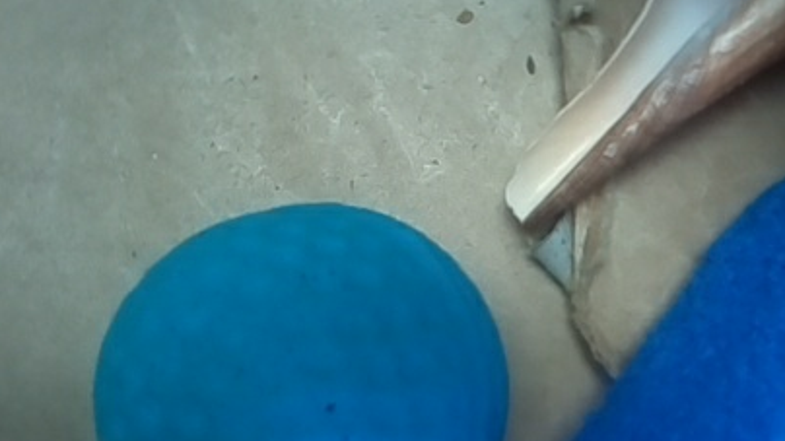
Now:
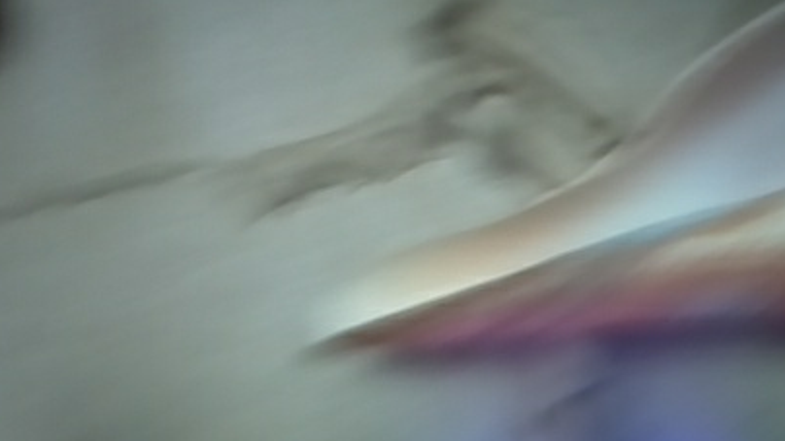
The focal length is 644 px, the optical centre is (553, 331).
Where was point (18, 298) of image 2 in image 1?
out of view
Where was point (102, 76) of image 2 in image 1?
out of view
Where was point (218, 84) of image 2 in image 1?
out of view
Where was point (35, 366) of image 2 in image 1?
out of view
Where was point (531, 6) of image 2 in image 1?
out of view
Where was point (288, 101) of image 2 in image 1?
out of view
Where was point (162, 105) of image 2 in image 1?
out of view
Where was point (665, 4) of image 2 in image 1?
out of view
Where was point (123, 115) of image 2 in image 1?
out of view
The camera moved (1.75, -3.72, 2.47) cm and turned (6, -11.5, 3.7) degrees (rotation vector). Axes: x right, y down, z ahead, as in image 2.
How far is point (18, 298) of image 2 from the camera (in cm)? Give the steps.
In image 1: out of view, so can't triangulate
Estimated depth: about 6.8 cm
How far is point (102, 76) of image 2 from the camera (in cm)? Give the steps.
In image 1: out of view, so can't triangulate
Estimated depth: about 6.8 cm
